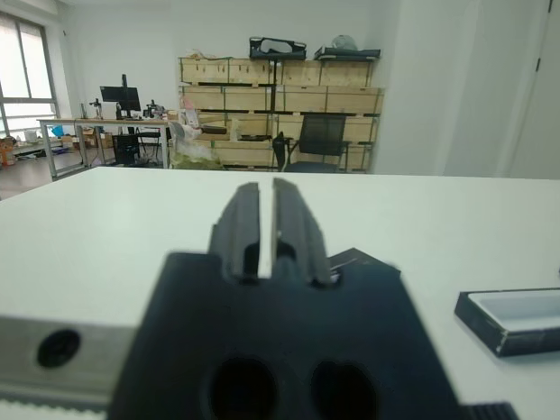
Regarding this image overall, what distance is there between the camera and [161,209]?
17.73 inches

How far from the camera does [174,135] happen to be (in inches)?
97.07

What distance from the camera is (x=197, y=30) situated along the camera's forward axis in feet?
9.926

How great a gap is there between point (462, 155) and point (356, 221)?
2.492 metres

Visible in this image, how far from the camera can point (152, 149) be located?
11.844 feet

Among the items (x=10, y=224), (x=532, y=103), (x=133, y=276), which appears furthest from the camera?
(x=532, y=103)

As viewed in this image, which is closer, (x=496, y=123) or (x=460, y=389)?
(x=460, y=389)

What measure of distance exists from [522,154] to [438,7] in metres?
1.370

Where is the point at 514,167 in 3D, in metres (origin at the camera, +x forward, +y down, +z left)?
(2.311, -0.358, -1.955)

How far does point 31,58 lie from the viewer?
3665 millimetres

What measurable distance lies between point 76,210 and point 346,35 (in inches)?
129.32

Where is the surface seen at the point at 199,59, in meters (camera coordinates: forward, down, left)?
(2.862, -1.658, 0.880)

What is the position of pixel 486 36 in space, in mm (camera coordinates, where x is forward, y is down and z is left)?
(2133, -1368, -1625)

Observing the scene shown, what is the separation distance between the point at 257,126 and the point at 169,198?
2.601m

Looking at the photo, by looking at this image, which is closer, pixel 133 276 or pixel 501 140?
pixel 133 276

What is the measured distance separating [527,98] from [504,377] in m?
2.930

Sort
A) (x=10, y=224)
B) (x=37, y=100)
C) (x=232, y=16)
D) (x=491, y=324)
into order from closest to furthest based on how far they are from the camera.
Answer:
(x=491, y=324) < (x=10, y=224) < (x=232, y=16) < (x=37, y=100)

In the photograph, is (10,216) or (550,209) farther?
(550,209)

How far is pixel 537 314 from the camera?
210 mm

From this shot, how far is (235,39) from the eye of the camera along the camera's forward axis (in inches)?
118.79

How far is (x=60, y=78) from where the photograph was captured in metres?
3.687

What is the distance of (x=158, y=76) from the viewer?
346.3 cm

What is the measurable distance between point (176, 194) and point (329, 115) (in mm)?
2164
